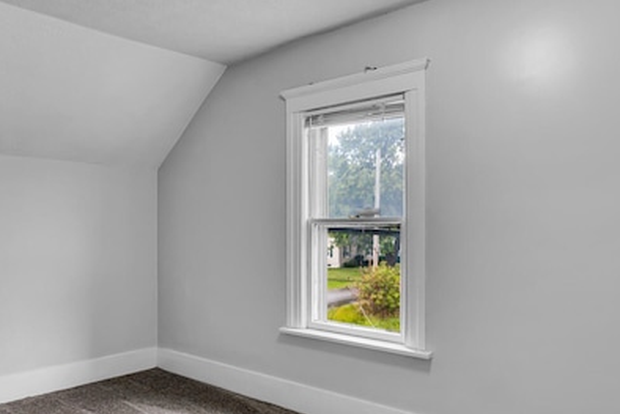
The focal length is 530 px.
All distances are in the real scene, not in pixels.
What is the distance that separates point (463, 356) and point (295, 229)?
135 cm

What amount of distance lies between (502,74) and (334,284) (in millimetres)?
1605

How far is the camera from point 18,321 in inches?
144

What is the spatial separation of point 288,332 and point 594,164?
2031 millimetres

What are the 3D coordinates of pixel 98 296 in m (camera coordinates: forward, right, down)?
(4.12, -1.69, 0.72)

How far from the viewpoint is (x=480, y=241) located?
2.74 meters

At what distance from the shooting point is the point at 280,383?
11.6ft

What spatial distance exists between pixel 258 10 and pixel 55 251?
2.32 meters

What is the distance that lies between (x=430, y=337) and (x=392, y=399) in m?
0.44

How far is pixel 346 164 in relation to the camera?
11.2 feet

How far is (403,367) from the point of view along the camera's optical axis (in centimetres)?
295

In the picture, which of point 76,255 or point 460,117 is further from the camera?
point 76,255

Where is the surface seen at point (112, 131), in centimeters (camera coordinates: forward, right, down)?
(396, -148, -56)

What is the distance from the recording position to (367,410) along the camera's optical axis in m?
3.07

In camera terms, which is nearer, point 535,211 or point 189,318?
point 535,211

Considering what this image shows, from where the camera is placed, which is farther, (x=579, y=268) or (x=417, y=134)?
(x=417, y=134)

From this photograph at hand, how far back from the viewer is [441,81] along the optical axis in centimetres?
291

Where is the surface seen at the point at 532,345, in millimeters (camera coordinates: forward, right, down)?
(2545, 1063, 667)

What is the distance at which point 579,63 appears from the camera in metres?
2.50

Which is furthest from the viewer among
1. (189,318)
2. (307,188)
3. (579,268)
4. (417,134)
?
(189,318)

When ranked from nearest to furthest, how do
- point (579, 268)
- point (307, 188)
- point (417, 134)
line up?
point (579, 268) < point (417, 134) < point (307, 188)

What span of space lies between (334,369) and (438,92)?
5.71ft

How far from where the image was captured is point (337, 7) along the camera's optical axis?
9.95 ft
